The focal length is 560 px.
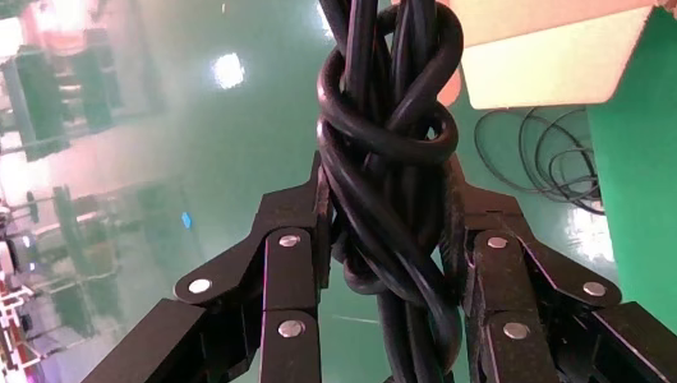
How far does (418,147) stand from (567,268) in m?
0.045

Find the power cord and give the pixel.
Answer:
(386,123)

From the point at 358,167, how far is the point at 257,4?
1662 mm

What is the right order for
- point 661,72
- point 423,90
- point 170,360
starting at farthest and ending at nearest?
point 661,72 → point 423,90 → point 170,360

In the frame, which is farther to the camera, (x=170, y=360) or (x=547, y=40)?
(x=547, y=40)

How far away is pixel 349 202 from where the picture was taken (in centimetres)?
14.1

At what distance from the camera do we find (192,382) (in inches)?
4.03

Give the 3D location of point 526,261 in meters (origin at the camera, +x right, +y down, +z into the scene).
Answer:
(0.042, 0.015, 0.123)

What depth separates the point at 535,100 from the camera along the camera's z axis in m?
0.365

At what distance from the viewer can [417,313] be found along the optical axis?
0.147 m

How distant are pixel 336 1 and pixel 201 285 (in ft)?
0.250

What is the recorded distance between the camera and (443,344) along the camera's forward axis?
0.474ft

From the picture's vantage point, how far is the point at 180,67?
206.6 centimetres

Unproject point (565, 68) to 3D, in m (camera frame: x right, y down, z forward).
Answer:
(0.143, -0.078, 0.343)

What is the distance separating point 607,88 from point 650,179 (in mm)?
69

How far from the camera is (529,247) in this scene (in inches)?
4.91

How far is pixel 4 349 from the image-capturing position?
3673 millimetres
